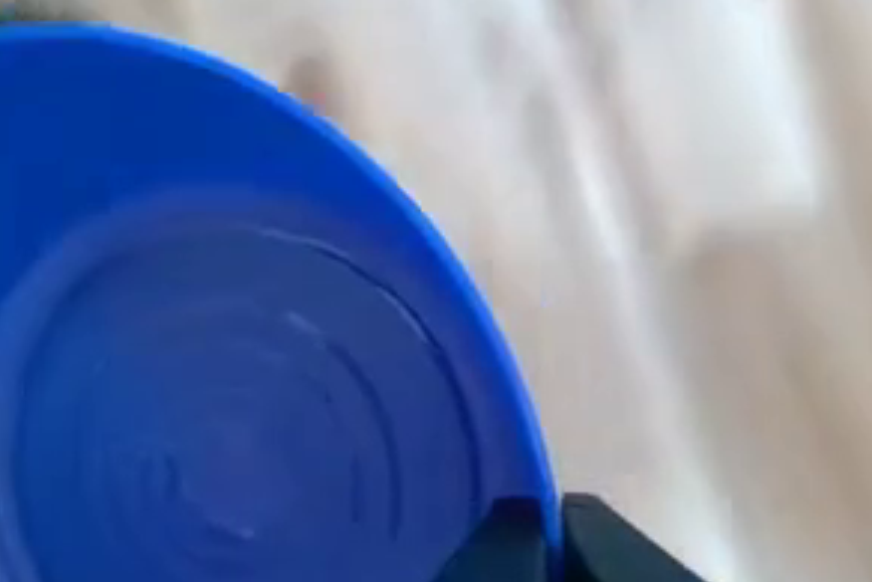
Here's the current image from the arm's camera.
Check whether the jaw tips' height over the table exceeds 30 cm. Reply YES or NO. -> NO
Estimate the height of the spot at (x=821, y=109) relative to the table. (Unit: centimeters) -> 0.0
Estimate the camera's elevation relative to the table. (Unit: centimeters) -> 22.1
